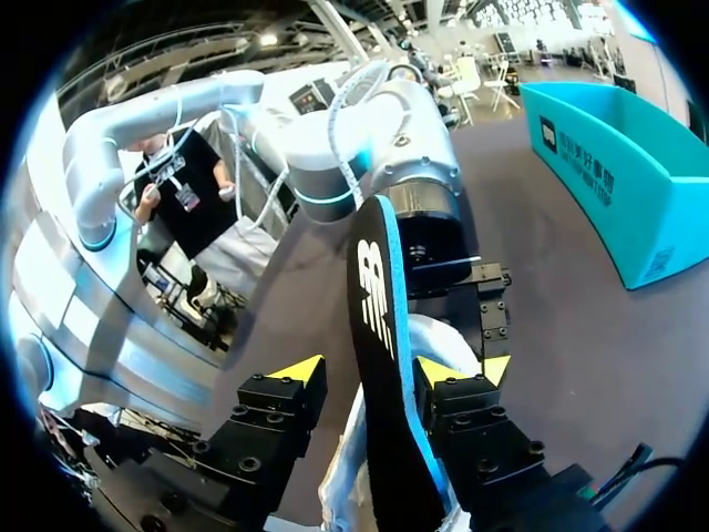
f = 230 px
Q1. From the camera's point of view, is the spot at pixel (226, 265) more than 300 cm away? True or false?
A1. False.

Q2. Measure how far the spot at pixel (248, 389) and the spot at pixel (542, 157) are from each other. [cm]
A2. 51.2 cm.

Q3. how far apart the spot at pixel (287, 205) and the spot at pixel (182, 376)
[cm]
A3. 260.1 cm.

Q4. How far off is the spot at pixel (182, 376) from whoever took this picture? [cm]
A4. 46.9 cm.

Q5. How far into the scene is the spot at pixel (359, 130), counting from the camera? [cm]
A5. 24.7 cm.

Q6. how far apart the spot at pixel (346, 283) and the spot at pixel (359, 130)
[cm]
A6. 22.0 cm.

